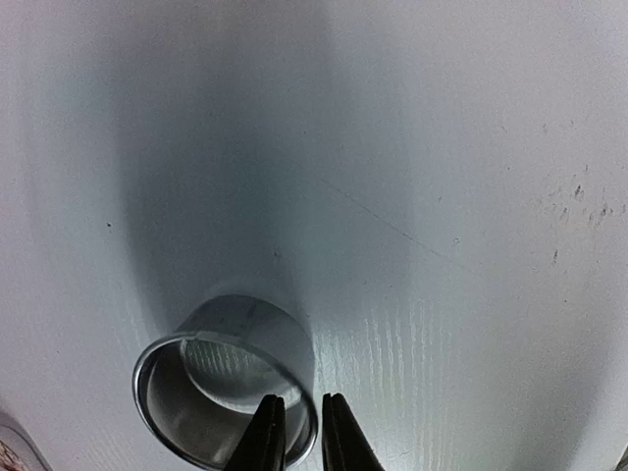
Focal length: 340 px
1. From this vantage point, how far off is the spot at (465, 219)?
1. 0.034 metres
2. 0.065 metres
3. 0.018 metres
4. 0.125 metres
4
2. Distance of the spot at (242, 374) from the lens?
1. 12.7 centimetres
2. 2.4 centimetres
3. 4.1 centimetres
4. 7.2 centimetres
1
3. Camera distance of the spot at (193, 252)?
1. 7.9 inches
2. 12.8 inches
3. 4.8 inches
3
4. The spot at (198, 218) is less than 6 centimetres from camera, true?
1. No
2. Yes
1
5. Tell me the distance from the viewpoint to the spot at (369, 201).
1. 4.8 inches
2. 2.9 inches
1
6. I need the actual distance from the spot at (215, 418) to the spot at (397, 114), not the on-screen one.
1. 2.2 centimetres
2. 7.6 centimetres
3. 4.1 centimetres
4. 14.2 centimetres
4
